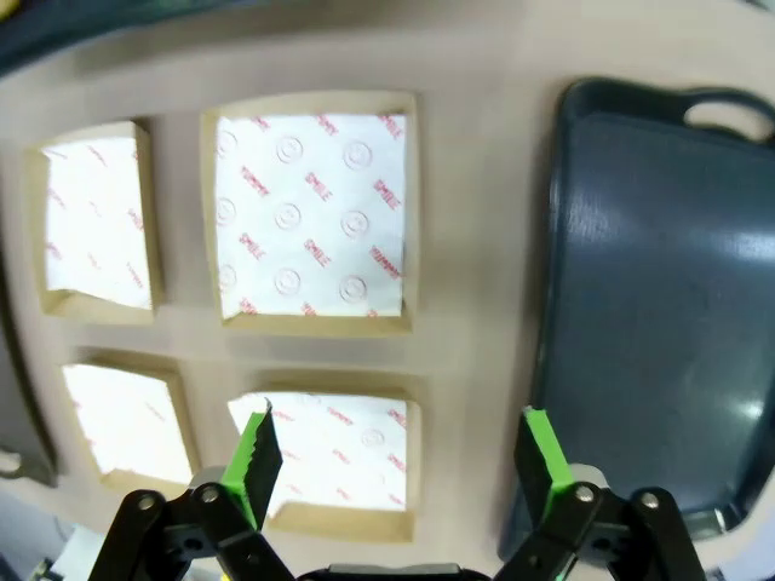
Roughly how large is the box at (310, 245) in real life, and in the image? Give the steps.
Physical span ≈ 15.9 cm
Endpoints: (309, 93), (312, 334)
Span in the image = √((312 − 309)² + (334 − 93)²) = 241 px
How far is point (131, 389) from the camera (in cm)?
33.0
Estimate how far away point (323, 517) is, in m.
0.350
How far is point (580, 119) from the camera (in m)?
0.244
